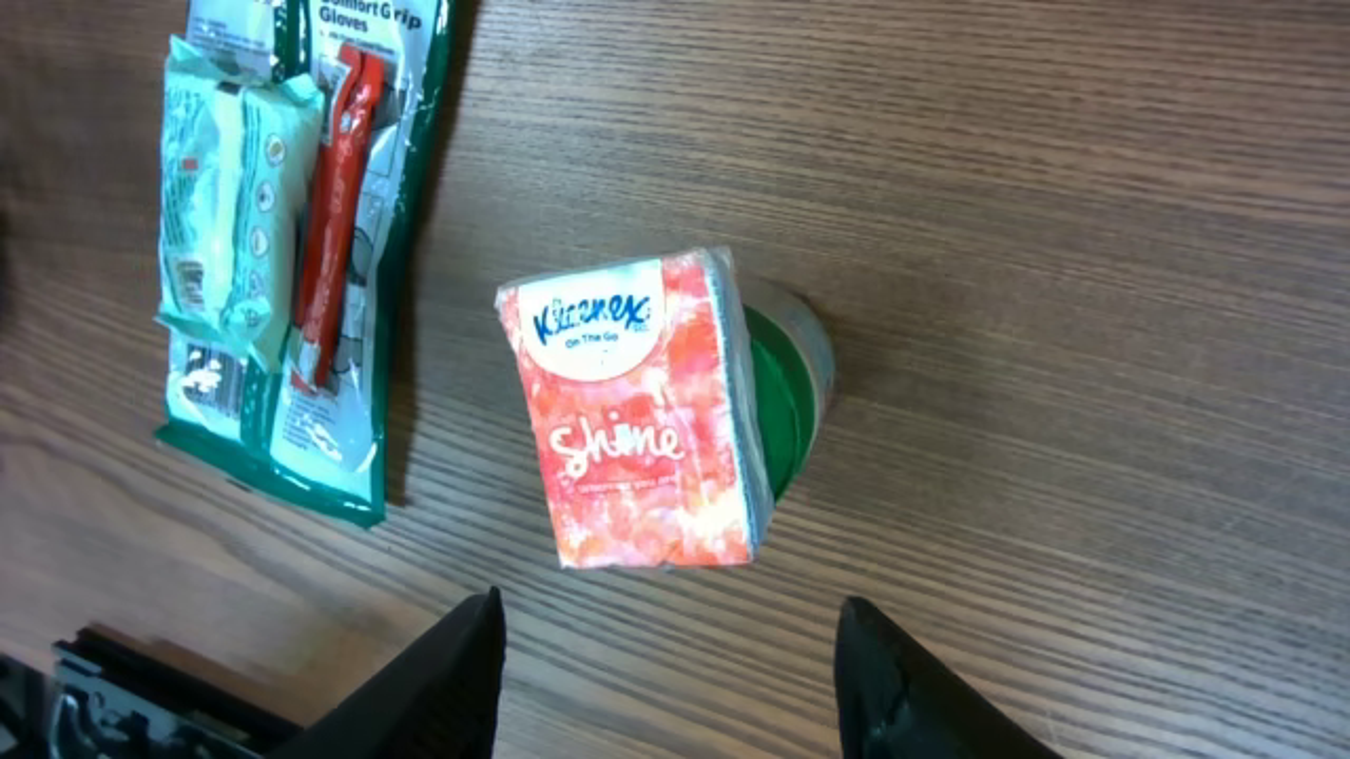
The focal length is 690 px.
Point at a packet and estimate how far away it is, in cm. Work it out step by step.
Location: (625, 329)
Edges: (612, 266), (664, 563)
Apparent size = √((664 − 612)² + (563 − 266)²) = 302 px
Actual size ≈ 7.2 cm
Distance = focal length × actual size / apparent size = 690 × 7.2 / 302 = 16.5 cm
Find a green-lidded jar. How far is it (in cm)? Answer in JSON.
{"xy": [789, 340], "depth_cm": 19.2}
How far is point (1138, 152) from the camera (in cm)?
20.5
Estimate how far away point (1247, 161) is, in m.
0.197
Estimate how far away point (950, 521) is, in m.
0.249
